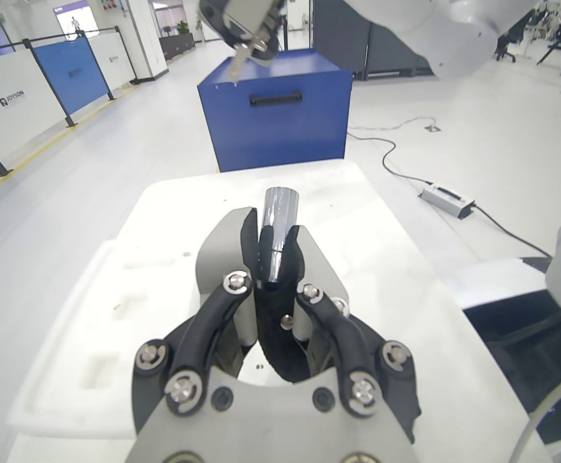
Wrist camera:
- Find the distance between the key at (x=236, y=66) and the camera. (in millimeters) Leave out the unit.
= 145
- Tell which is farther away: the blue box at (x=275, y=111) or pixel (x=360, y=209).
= blue box at (x=275, y=111)
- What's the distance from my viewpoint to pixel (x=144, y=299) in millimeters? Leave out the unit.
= 355
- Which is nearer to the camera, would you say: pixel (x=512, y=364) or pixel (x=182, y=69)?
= pixel (x=512, y=364)
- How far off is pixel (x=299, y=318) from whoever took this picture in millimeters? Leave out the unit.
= 87
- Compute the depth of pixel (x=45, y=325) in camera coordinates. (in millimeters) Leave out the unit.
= 992
